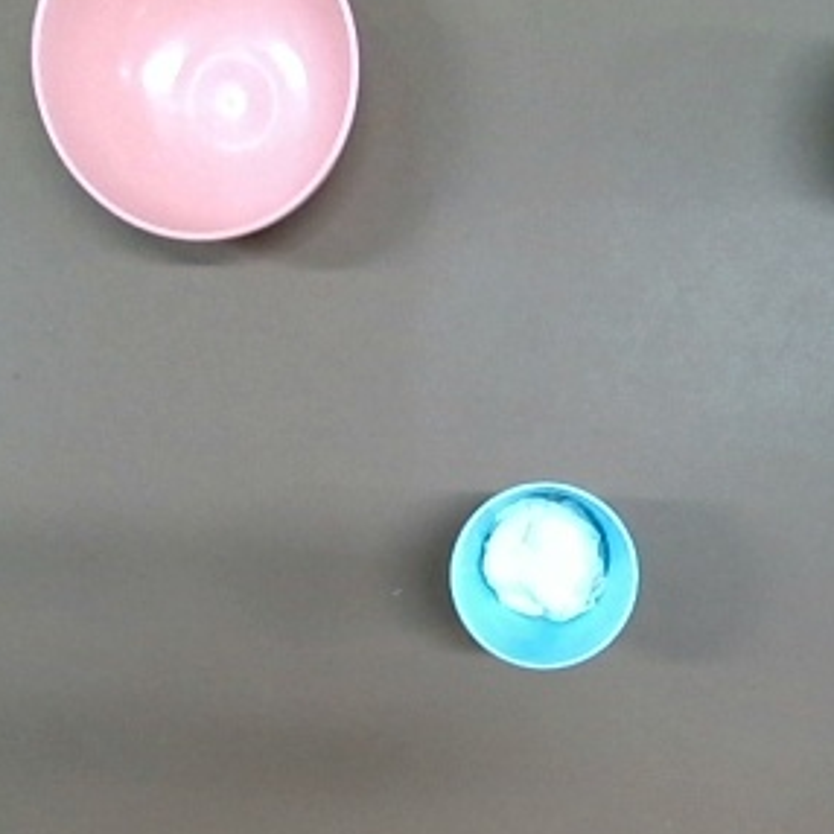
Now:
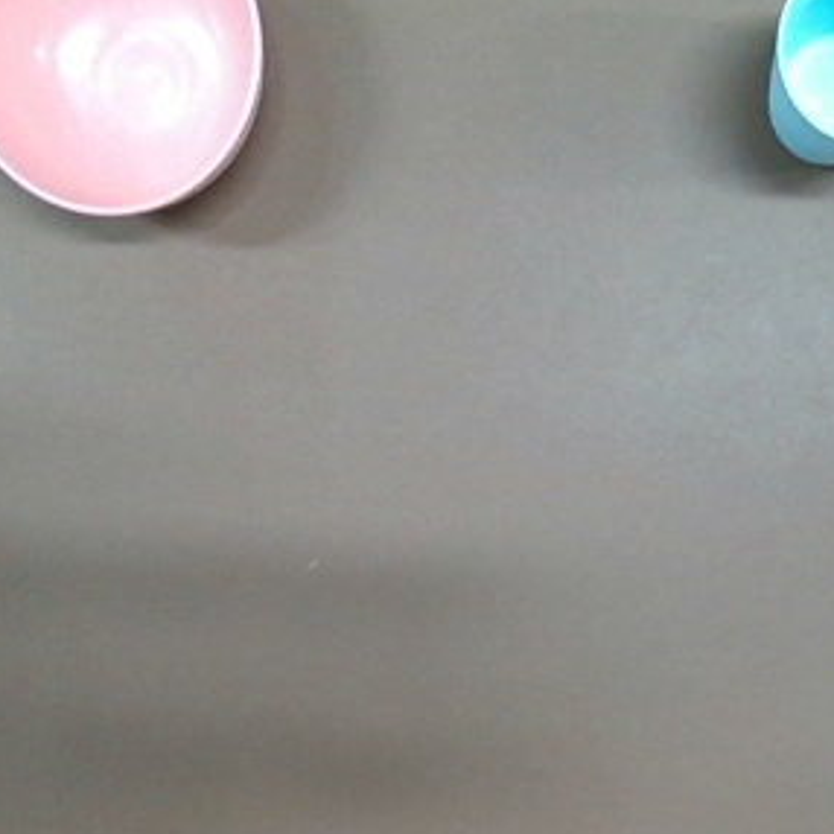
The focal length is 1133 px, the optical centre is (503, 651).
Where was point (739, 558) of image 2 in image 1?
[833, 584]
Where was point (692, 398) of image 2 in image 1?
[787, 422]
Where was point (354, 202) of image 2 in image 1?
[443, 223]
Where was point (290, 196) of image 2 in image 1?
[376, 217]
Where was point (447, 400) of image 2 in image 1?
[537, 425]
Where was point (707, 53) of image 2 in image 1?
[806, 71]
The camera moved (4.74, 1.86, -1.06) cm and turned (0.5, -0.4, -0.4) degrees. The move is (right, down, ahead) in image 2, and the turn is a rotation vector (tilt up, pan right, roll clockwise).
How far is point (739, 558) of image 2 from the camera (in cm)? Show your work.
Same point in image 1: (833, 584)
Lens distortion: small
With the camera's turn undone = (833, 584) rotated by (-0.5, 0.4, 0.4) degrees = (842, 596)
Parallax in x = 842 - 739 = 103 px
Pixels from centre = 842 - 503 = 339 px
Depth = (focal length * move right - pixels from centre * move ahead) / parallax = (1133 * 4.74 - 339 * (-1.06)) / 103 = (5370.42 - (-359.34)) / 103 = 5729.76 / 103 = 55.6 cm
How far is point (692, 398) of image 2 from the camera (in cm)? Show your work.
Same point in image 1: (787, 422)
Lens distortion: small
With the camera's turn undone = (787, 422) rotated by (-0.5, 0.4, 0.4) degrees = (796, 434)
Parallax in x = 796 - 692 = 104 px
Pixels from centre = 796 - 503 = 293 px
Depth = (focal length * move right - pixels from centre * move ahead) / parallax = (1133 * 4.74 - 293 * (-1.06)) / 104 = (5370.42 - (-310.58)) / 104 = 5681 / 104 = 54.6 cm
